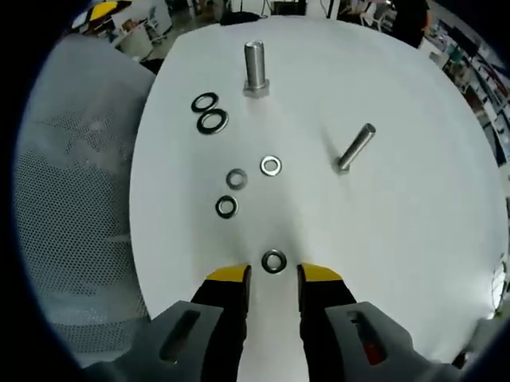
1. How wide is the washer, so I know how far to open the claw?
19 mm
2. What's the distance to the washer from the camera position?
123 mm
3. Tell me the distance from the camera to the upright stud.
140 mm
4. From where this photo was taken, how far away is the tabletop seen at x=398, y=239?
122 mm
